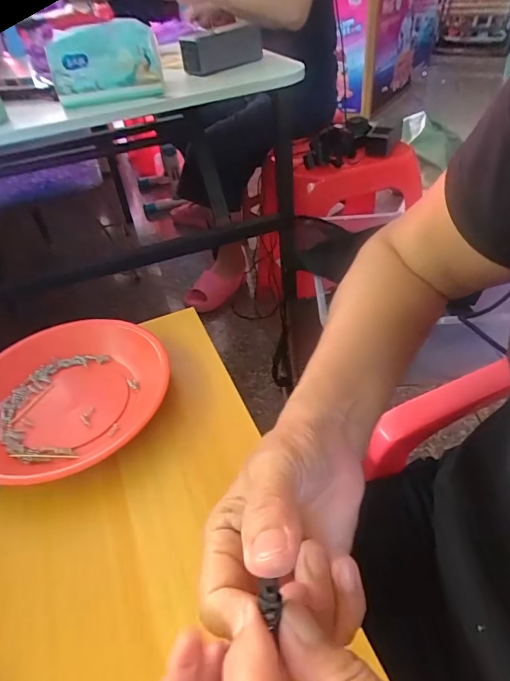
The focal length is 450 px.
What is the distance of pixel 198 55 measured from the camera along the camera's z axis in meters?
0.736

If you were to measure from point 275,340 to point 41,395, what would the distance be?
86.7 cm

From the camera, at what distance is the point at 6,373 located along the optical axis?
1.490 feet

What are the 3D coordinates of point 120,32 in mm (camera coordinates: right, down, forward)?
(-183, -420, 610)

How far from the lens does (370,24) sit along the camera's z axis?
2088mm

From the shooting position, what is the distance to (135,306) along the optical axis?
1.670 m

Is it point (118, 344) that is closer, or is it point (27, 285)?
point (118, 344)

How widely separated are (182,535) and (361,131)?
3.162 feet

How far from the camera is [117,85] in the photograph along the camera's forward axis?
616mm

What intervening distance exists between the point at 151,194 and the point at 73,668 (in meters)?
2.332

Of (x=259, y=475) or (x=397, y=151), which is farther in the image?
(x=397, y=151)

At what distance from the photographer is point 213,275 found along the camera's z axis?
4.491ft

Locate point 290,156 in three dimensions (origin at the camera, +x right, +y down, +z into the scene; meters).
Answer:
(0.084, -0.439, 1.068)

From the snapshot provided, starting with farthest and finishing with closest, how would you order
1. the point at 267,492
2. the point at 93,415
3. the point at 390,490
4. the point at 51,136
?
the point at 51,136 > the point at 390,490 > the point at 93,415 > the point at 267,492

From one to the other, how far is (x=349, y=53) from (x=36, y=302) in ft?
5.790

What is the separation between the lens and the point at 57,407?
434 millimetres

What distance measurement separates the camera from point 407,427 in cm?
43.7

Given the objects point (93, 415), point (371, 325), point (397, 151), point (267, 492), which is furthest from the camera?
point (397, 151)

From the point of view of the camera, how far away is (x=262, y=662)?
5.52 inches

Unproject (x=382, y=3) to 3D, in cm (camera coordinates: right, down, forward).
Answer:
(59.6, -157.3, 209.2)

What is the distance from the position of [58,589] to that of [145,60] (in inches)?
25.38

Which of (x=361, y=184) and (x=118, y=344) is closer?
(x=118, y=344)

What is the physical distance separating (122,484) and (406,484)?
0.291 metres
